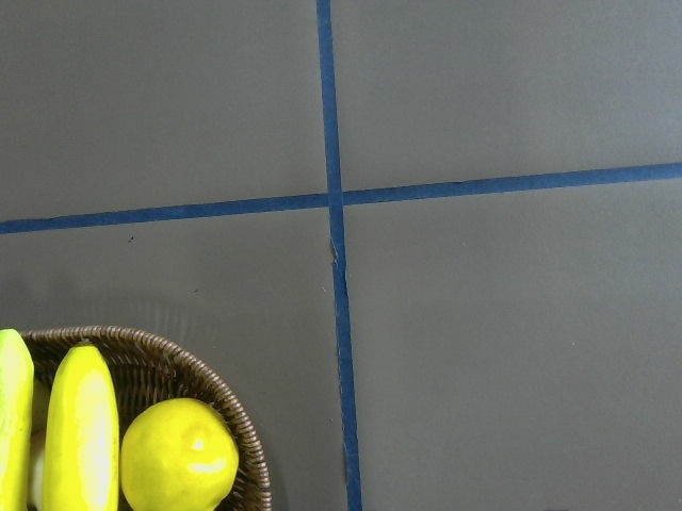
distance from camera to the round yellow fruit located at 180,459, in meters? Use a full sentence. The round yellow fruit located at 180,459 is at a depth of 0.291 meters.
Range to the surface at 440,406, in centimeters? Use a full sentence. The surface at 440,406 appears at a camera distance of 34.9 centimeters.
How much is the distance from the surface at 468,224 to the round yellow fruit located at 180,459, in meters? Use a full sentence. The straight-line distance between the surface at 468,224 and the round yellow fruit located at 180,459 is 0.240 meters.
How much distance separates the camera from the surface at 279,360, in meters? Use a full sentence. The estimated depth of the surface at 279,360 from the camera is 0.362 meters.
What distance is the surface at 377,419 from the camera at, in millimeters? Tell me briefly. The depth of the surface at 377,419 is 354 millimeters.
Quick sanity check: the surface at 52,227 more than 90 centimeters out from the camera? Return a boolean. false
